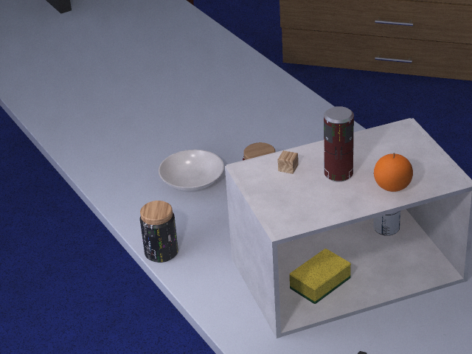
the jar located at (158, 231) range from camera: 2.05 m
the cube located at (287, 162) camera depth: 1.92 m
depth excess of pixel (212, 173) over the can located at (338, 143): 0.48 m
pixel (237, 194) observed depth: 1.92 m
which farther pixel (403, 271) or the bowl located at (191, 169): the bowl located at (191, 169)
